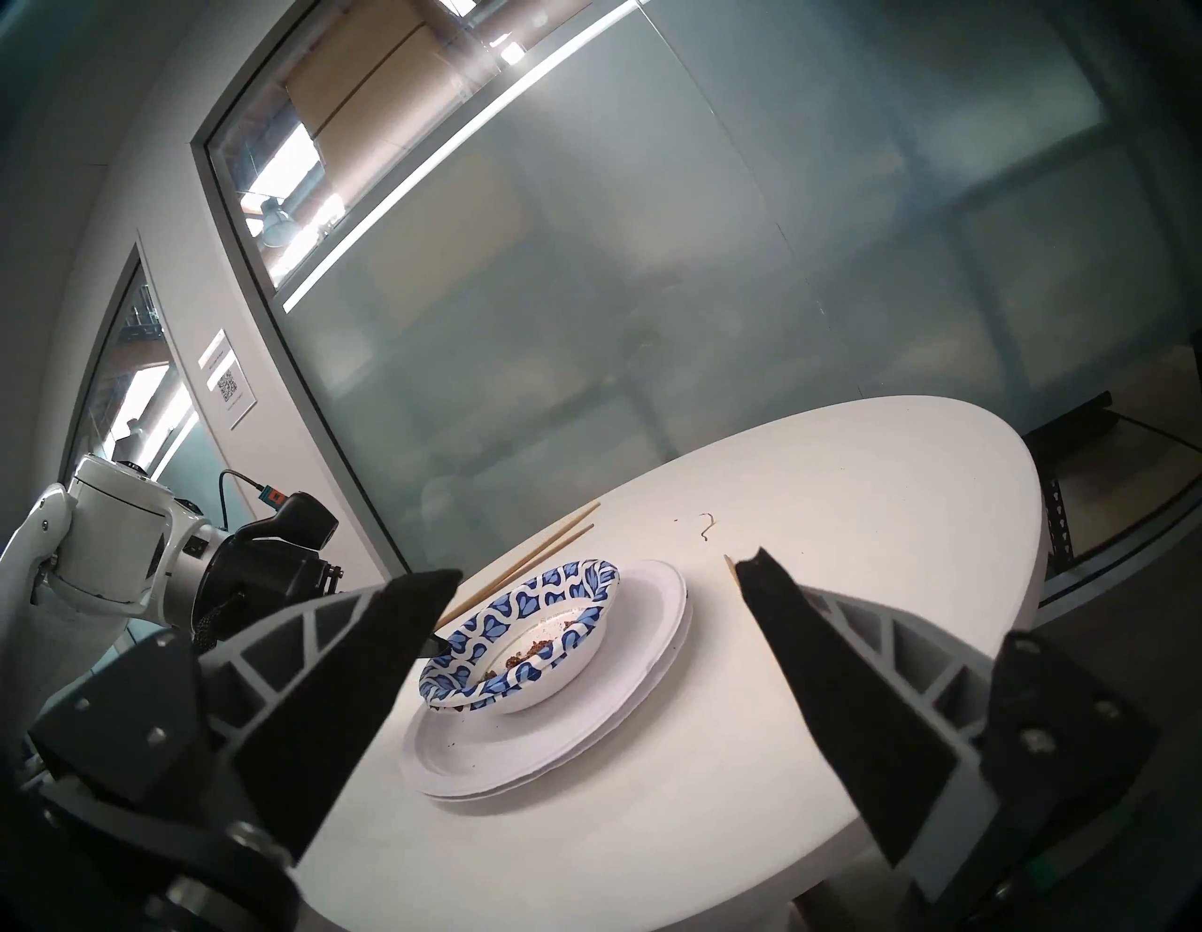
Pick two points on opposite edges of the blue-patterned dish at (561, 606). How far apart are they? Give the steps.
True size: about 15.6 cm
Opposite edges: (427, 703), (616, 591)
Size in the image = sqrt((616 - 427)^2 + (703 - 591)^2) = 220 px
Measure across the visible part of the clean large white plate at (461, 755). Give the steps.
True size: about 22.0 cm
Opposite edges: (415, 789), (686, 599)
Size in the image = sqrt((686 - 415)^2 + (789 - 599)^2) = 331 px
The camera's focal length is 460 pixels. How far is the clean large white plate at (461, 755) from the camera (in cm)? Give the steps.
Distance from the camera = focal length * true size / size in the image = 460 * 22.0 / 331 = 30.6 cm
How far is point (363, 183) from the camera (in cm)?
116.2
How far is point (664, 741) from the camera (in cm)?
24.1
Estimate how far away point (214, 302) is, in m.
1.341
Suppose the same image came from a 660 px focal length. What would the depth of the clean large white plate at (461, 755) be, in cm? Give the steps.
Distance from the camera = focal length * true size / size in the image = 660 * 22.0 / 331 = 43.9 cm
